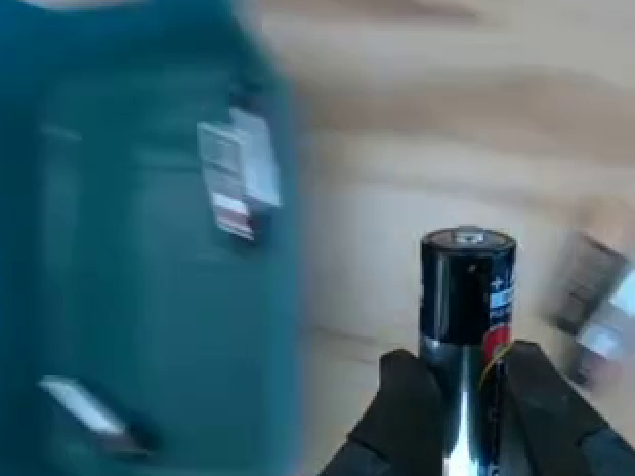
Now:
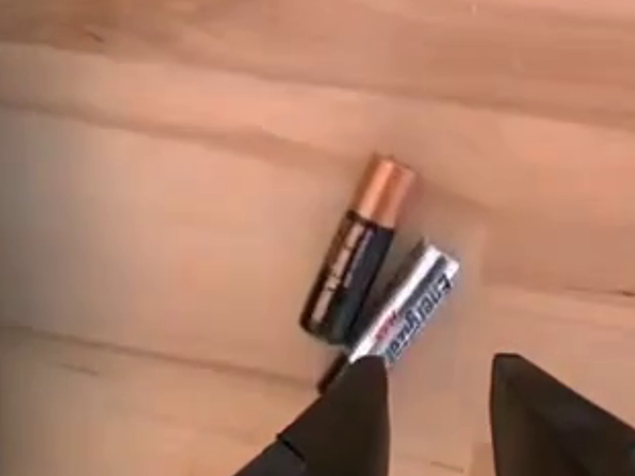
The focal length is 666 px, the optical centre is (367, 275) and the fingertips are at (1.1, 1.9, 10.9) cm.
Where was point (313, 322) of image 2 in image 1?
[564, 320]
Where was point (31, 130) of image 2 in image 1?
[360, 194]
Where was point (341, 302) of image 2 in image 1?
[585, 306]
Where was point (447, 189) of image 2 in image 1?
out of view
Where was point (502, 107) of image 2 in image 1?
out of view
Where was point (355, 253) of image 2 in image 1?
[596, 268]
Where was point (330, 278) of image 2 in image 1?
[576, 288]
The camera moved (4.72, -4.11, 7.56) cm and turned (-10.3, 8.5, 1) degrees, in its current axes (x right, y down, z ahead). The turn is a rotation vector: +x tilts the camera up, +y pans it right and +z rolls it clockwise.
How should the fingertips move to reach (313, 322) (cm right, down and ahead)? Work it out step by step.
Match in image 1: (564, 320)
Lens distortion: small
Corrected for the turn = (564, 320) rotated by (10.3, -8.5, -1) degrees = (460, 198)
Shift in x = 460 - 313 = 147 px
Pixels from centre = 460 - 367 = 93 px
Depth = (focal length × move right - pixels from centre × move ahead) / shift = (666 × 4.72 - 93 × 7.56) / 147 = (3143.52 - 703.08) / 147 = 2440.44 / 147 = 16.6 cm
Right of the camera = (x - centre x) × depth / focal length = (313 - 367) × 16.6 / 666 = -1.3 cm
Down from the camera = (y - centre y) × depth / focal length = (322 - 275) × 16.6 / 666 = 1.2 cm
Offset = (right, down, depth) - fingertips = (-1.3, 1.2, 16.6) - (1.1, 1.9, 10.9) = (-2.4, -0.7, 5.7) cm
Between the fingers? no
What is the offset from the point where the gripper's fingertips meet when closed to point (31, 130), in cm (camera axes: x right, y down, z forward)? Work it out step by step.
Match in image 1: (360, 194)
Lens distortion: small
Corrected for the turn = (360, 194) rotated by (10.3, -8.5, -1) degrees = (255, 67)
Shift in x = 255 - 31 = 224 px
Pixels from centre = 255 - 367 = -112 px
Depth = (focal length × move right - pixels from centre × move ahead) / shift = (666 × 4.72 - (-112) × 7.56) / 224 = (3143.52 - (-846.72)) / 224 = 3990.24 / 224 = 17.8 cm
Right of the camera = (x - centre x) × depth / focal length = (31 - 367) × 17.8 / 666 = -9.0 cm
Down from the camera = (y - centre y) × depth / focal length = (130 - 275) × 17.8 / 666 = -3.9 cm
Offset = (right, down, depth) - fingertips = (-9.0, -3.9, 17.8) - (1.1, 1.9, 10.9) = (-10.1, -5.8, 6.9) cm
Between the fingers? no
